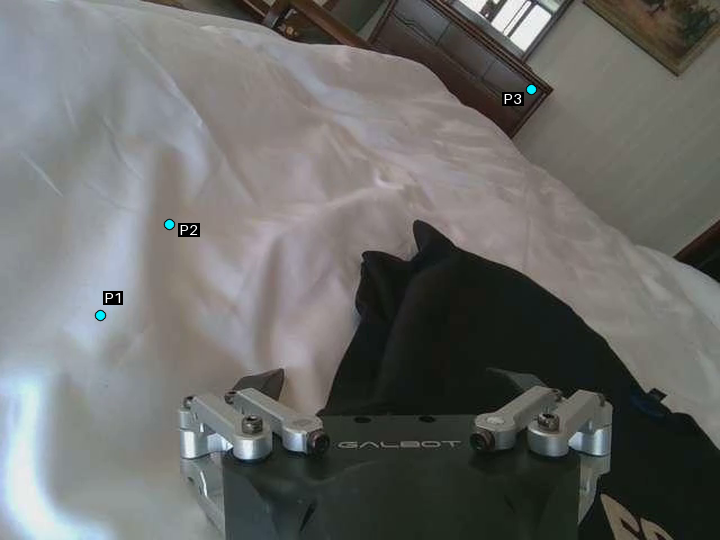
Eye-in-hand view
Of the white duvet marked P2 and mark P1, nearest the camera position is mark P1.
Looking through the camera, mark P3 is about 2661 millimeters away.
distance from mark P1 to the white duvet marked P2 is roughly 78 millimeters
